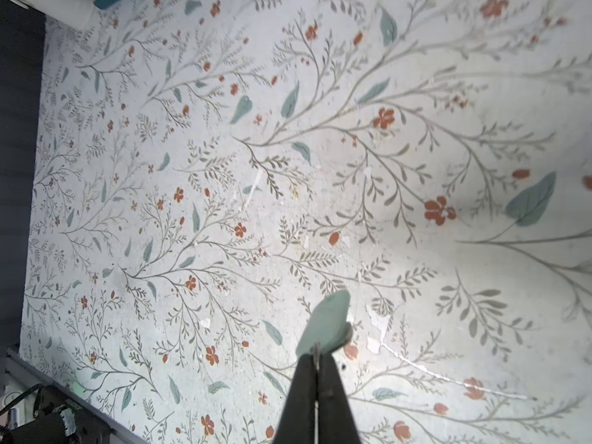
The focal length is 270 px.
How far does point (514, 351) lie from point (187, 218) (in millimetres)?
311

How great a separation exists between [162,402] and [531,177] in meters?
0.403

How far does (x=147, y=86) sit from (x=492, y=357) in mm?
457

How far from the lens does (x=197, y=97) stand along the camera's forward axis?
32.1 cm

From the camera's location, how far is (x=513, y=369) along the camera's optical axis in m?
0.152

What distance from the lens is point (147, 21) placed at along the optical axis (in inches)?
15.21

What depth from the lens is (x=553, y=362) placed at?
0.465ft

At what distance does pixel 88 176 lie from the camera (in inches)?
18.07

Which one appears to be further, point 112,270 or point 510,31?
point 112,270

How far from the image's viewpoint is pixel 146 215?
366 mm

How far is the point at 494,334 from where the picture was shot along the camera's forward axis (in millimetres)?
157

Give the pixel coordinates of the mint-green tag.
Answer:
[327, 320]

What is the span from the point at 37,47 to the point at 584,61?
3.035 ft

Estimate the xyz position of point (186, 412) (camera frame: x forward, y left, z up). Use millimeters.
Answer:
(308, 115, -189)

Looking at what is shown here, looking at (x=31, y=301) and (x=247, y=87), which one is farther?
(x=31, y=301)

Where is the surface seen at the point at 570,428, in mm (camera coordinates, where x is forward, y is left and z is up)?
(137, -147, -103)

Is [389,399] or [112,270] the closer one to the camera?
[389,399]

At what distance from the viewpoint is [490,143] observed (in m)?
0.161
